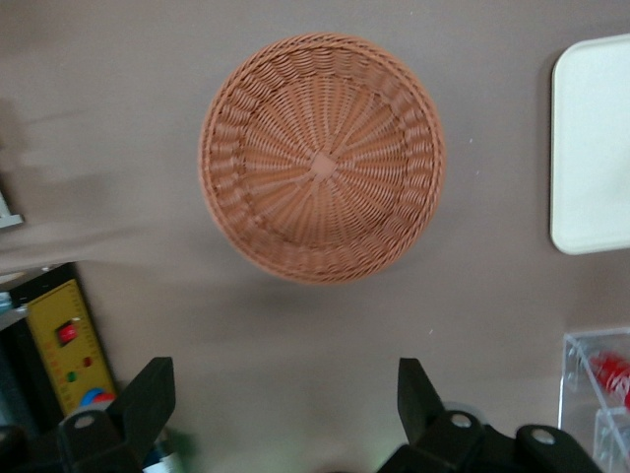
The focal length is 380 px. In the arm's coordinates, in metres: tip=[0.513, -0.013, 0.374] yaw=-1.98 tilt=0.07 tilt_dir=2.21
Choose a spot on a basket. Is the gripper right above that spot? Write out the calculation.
Basket: pixel (322, 158)
Spot straight below the gripper: (315, 220)
Gap right in the image ≈ 0.009 m
Gap up in the image ≈ 0.081 m
Image right, in the arm's axes = (cos(yaw), sin(yaw)) = (cos(-1.98), sin(-1.98)) = (-0.398, -0.917)
Image up, in the arm's axes = (-sin(yaw), cos(yaw)) = (0.917, -0.398)
Move = gap right × image right + gap up × image up = 0.009 × (-0.398, -0.917) + 0.081 × (0.917, -0.398) = (0.071, -0.040) m
New position = tip + move = (0.513, -0.013) + (0.071, -0.040) = (0.584, -0.053) m
Distance to move = √(0.071² + (-0.040)²) = 0.081 m
Lined up (within 0.02 m)? 0.081 ≥ 0.02, so no
